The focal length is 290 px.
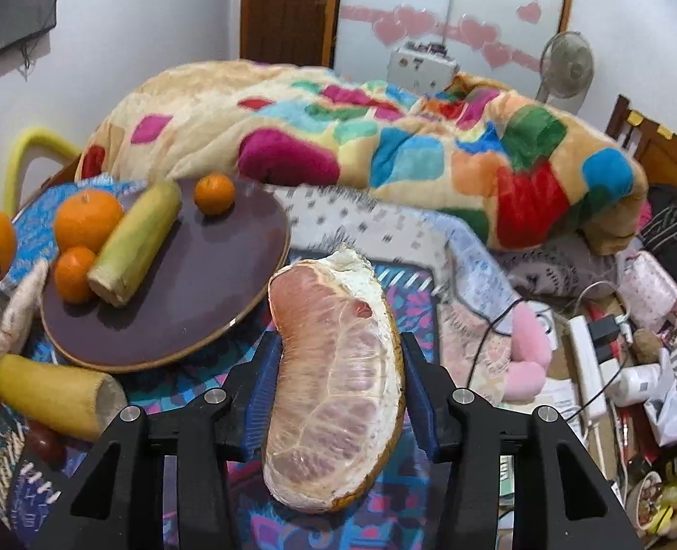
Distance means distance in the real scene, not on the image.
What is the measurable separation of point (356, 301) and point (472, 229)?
13.91 inches

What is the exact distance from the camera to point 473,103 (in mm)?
620

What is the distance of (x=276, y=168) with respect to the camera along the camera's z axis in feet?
1.238

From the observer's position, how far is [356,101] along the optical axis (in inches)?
28.89

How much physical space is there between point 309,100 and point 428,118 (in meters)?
0.355

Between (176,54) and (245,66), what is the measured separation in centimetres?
129.4

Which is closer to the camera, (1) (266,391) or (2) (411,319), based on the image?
(1) (266,391)

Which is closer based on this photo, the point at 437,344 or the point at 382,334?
the point at 382,334

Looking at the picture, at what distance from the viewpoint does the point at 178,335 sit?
13.3 centimetres

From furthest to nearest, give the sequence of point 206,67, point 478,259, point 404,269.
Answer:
point 206,67
point 478,259
point 404,269

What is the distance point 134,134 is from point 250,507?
652 mm

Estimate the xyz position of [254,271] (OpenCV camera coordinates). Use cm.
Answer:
(-4.8, -0.2, 16.6)

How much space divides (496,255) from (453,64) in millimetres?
1333

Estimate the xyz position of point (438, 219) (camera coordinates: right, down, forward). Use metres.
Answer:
(0.139, -0.077, 0.390)

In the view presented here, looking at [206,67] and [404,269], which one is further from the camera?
[206,67]

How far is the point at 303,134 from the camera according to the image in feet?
1.362

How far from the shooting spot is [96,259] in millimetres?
133

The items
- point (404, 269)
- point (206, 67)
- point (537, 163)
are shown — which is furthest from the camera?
point (206, 67)

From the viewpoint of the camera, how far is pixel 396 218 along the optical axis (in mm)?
241

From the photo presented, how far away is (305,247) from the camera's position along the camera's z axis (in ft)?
0.684

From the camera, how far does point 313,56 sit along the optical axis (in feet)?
6.434

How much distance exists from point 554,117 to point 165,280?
2.041 feet

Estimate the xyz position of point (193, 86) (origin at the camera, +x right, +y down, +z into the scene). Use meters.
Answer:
(-0.351, -0.455, 0.544)
